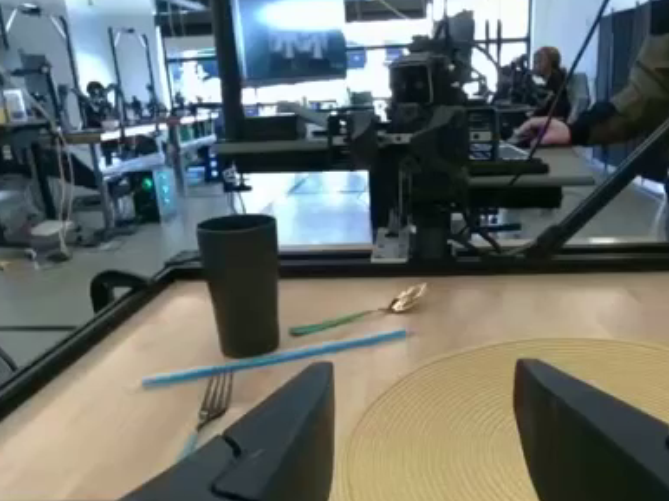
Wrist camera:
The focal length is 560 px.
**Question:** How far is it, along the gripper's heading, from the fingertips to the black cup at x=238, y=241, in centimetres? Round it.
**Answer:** About 39 cm.

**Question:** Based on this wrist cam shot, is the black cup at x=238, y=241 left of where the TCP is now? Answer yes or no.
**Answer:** Yes

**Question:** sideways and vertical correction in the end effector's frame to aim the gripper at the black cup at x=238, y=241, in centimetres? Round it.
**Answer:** Left: 13 cm, down: 8 cm.

